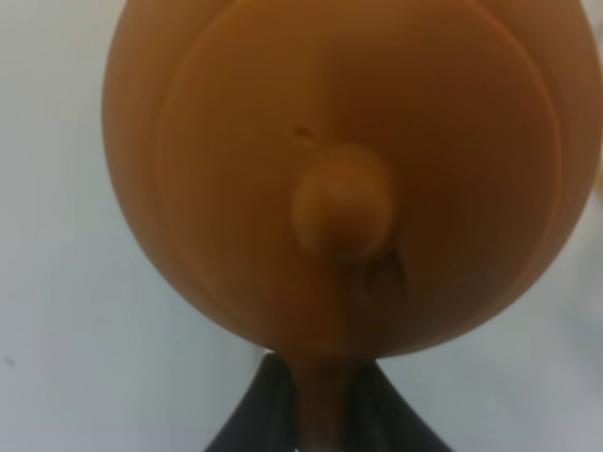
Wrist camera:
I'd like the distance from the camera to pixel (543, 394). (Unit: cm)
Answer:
Roughly 21.1 centimetres
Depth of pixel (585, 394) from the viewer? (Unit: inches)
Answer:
Roughly 7.8 inches
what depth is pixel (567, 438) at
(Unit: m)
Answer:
Roughly 0.204 metres
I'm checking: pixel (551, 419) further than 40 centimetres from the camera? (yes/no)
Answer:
No
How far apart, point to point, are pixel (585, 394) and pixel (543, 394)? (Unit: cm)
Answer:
Roughly 1.6 centimetres
